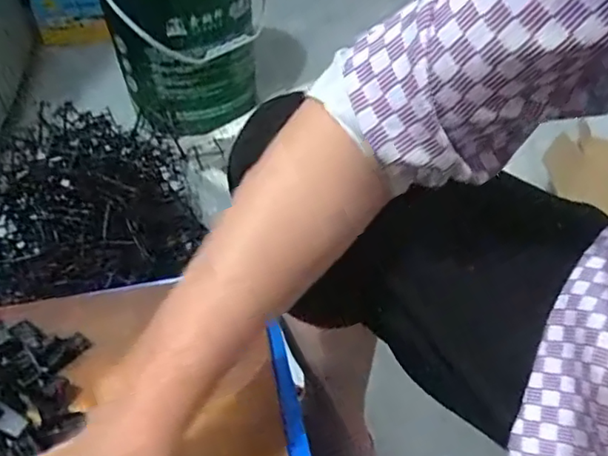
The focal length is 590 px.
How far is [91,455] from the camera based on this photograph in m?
0.285

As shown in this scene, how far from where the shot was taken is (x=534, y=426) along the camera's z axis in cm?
36.9

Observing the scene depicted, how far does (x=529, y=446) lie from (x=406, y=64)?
0.826 ft

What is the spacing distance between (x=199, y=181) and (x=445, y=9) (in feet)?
2.390

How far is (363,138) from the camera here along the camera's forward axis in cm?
31.7

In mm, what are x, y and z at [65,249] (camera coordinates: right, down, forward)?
(-327, 31, 811)

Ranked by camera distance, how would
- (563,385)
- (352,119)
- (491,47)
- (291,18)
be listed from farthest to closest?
(291,18) → (563,385) → (352,119) → (491,47)

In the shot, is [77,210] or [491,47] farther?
[77,210]

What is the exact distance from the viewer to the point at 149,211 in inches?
36.03

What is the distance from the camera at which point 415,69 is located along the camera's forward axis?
11.37 inches

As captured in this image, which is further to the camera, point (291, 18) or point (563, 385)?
point (291, 18)

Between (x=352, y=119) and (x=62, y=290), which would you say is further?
(x=62, y=290)

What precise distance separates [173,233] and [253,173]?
62.0 centimetres

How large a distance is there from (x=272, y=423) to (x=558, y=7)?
0.297 metres

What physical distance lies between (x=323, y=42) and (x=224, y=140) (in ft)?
1.998

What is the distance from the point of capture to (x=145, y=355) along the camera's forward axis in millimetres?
305

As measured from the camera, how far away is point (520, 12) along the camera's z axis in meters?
0.254

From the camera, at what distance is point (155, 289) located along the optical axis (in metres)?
0.501

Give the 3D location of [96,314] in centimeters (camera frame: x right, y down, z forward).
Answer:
(-17.1, 7.3, 48.1)

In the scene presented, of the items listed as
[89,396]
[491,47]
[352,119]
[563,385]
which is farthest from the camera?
[89,396]

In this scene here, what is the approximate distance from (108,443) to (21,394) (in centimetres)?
15.6

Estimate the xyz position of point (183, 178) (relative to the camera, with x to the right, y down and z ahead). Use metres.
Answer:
(-0.194, -0.076, 0.960)

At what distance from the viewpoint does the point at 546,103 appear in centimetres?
29.3
